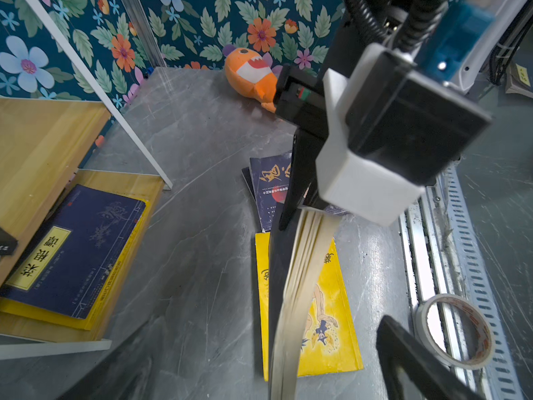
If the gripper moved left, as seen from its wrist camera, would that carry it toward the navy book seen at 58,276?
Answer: yes
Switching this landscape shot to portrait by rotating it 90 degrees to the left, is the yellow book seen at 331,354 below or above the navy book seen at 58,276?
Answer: above
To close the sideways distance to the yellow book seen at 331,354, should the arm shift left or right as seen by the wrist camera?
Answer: right
